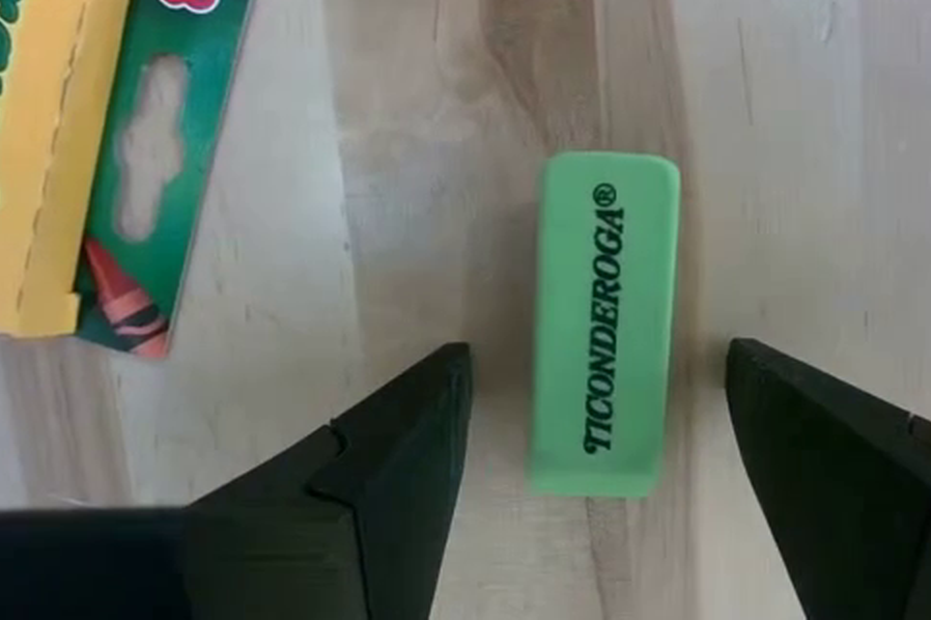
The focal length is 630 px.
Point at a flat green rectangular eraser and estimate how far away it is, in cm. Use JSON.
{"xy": [605, 323], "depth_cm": 9.9}
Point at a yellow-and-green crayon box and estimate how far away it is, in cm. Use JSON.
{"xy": [53, 128], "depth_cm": 9.4}
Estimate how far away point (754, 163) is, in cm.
10.7
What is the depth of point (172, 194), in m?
0.10
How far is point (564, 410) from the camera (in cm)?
10.1
